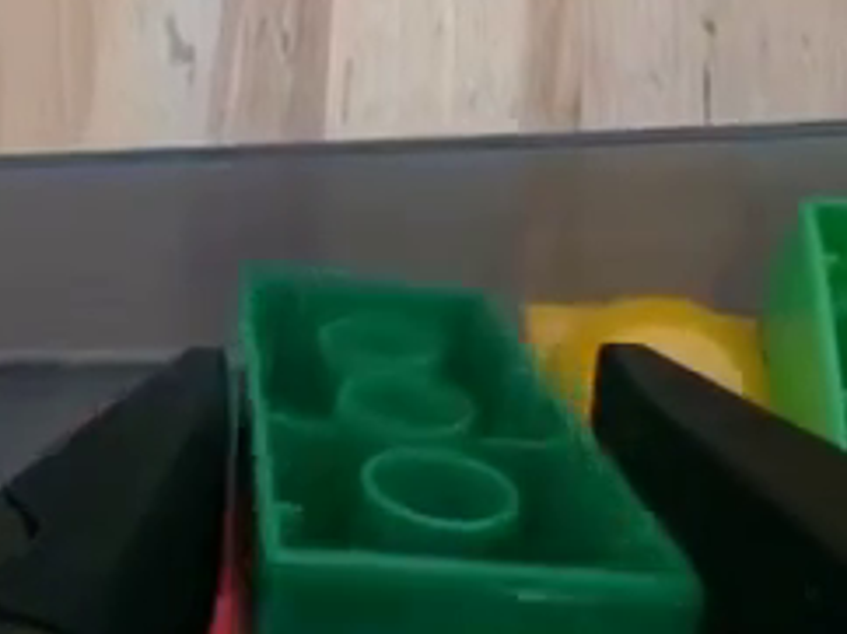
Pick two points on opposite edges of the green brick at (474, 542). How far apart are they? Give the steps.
Actual span ≈ 2.9 cm
Endpoints: (250, 542), (670, 542)
Span in the image = 670 − 250 = 420 px
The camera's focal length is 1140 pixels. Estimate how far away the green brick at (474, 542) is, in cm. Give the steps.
Distance from the camera = focal length × actual span ÷ span in the image = 1140 × 2.9 ÷ 420 = 7.9 cm
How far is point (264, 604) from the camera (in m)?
0.071
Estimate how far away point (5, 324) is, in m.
0.184
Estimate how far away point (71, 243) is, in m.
0.148
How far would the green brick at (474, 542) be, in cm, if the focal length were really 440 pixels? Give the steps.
Distance from the camera = focal length × actual span ÷ span in the image = 440 × 2.9 ÷ 420 = 3.0 cm
